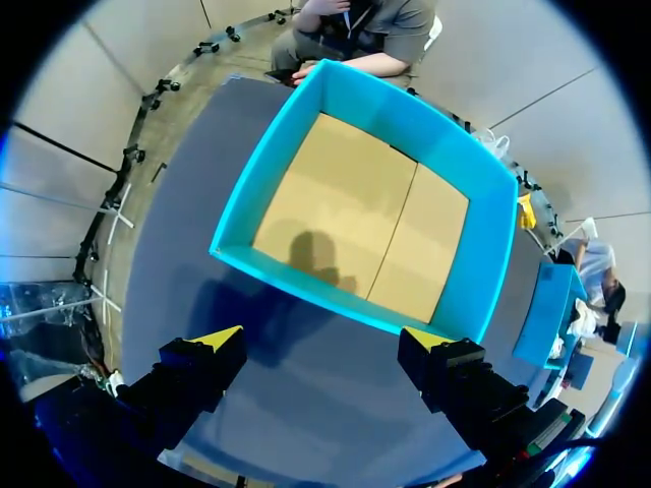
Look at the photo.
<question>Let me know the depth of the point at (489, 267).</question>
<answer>26.8 cm.</answer>
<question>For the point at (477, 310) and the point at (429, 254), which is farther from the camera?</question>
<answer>The point at (429, 254).</answer>
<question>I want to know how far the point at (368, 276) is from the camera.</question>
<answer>35.4 cm.</answer>
